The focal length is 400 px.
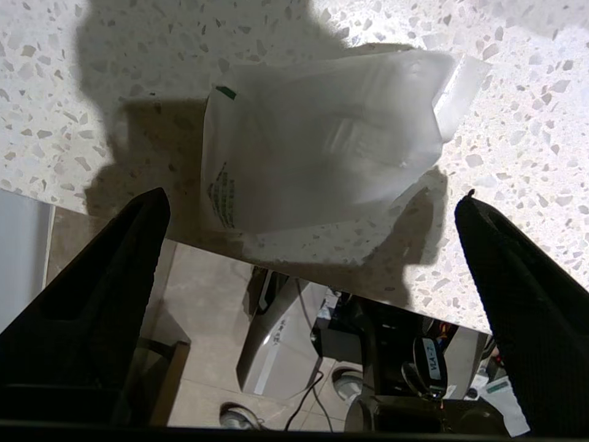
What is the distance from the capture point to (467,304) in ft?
0.548

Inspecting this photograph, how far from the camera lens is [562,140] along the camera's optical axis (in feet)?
0.459

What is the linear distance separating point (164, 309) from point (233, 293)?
232 mm

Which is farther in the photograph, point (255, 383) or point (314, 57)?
point (255, 383)

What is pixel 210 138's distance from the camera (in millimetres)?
110

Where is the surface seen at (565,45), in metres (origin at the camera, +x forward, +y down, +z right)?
(0.128, -0.055, 0.085)

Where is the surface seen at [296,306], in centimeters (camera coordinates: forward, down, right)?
(94.5, 20.2, 0.4)

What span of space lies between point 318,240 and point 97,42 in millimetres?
101

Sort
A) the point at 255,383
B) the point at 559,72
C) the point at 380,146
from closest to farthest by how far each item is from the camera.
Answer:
the point at 380,146, the point at 559,72, the point at 255,383

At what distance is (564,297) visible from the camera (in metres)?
0.092

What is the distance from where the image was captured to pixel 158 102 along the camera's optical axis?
133 millimetres

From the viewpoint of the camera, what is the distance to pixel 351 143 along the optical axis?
10.5 cm

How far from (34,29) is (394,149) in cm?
11.7

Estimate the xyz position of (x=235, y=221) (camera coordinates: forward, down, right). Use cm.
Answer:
(12.2, 0.0, -1.8)

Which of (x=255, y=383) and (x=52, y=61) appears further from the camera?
(x=255, y=383)

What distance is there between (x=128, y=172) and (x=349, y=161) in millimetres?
82

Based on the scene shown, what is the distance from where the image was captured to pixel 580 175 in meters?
0.145

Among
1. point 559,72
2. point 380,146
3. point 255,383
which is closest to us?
point 380,146

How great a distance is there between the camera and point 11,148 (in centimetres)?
13.7

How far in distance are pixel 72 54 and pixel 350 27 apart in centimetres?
8.9

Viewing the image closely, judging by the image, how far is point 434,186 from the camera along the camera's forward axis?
146 millimetres

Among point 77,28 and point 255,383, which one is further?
point 255,383

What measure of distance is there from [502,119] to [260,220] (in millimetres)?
88
